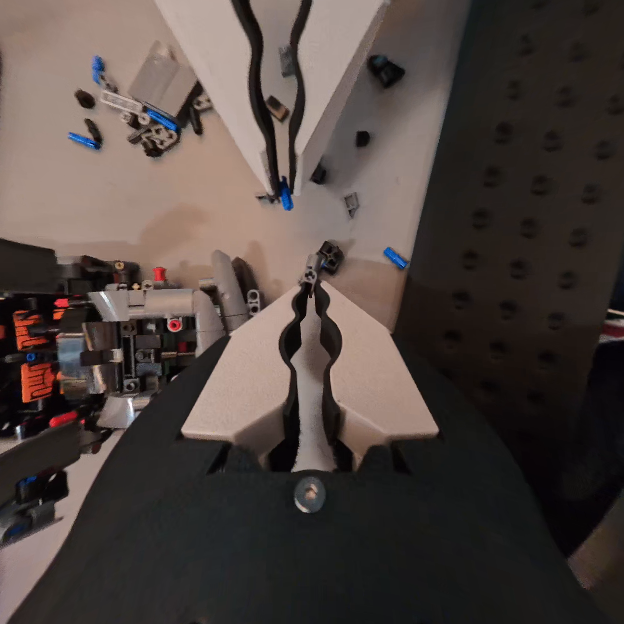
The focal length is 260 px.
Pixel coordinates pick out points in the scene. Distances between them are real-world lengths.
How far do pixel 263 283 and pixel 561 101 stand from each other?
18.4cm

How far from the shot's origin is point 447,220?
14.2 centimetres

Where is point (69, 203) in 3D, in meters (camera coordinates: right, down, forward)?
(-0.180, -0.081, 0.194)

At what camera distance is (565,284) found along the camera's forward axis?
132 millimetres

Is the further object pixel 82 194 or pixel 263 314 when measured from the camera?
pixel 82 194

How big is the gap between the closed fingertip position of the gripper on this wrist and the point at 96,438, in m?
0.160

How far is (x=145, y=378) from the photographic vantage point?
156mm

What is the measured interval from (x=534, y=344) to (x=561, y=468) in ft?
0.216

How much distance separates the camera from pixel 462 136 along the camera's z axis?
0.140 meters

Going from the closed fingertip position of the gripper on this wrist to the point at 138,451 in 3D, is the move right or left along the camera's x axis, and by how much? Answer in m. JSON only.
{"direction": "left", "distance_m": 0.040}

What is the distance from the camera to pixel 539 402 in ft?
0.445

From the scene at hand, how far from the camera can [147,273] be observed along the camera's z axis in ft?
0.614

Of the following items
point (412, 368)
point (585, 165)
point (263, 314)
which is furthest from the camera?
point (585, 165)

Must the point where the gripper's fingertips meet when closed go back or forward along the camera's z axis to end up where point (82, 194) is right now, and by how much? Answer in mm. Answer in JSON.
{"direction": "forward", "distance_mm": 41}

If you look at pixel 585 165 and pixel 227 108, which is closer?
pixel 227 108

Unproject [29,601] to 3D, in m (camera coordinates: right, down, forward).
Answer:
(-0.044, 0.045, 0.041)

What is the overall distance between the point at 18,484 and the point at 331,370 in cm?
14.2

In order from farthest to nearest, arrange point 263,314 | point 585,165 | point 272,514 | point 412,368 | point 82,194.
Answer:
point 82,194 → point 585,165 → point 263,314 → point 412,368 → point 272,514

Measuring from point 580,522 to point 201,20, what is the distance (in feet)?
0.814

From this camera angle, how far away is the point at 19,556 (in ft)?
0.695

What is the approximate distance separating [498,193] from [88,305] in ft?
0.771

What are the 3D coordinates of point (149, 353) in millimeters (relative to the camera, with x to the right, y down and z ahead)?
(-93, 24, 150)

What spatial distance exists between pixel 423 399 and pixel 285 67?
0.204 metres

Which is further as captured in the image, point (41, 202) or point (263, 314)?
point (41, 202)

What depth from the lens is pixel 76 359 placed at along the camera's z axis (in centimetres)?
14.6

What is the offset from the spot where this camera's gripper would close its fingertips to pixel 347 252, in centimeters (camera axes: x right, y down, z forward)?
(2.3, -2.2, 1.5)

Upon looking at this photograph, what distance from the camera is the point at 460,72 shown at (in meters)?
0.144
